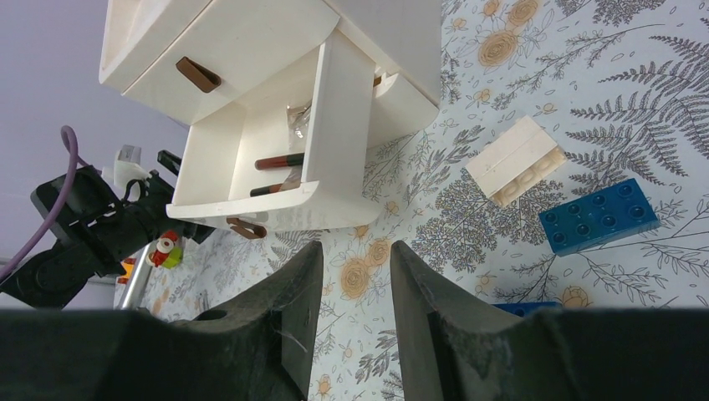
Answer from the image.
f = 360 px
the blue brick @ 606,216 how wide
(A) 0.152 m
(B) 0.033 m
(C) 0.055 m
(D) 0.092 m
B
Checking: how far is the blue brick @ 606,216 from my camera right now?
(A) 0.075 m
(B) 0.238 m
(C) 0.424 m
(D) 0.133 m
B
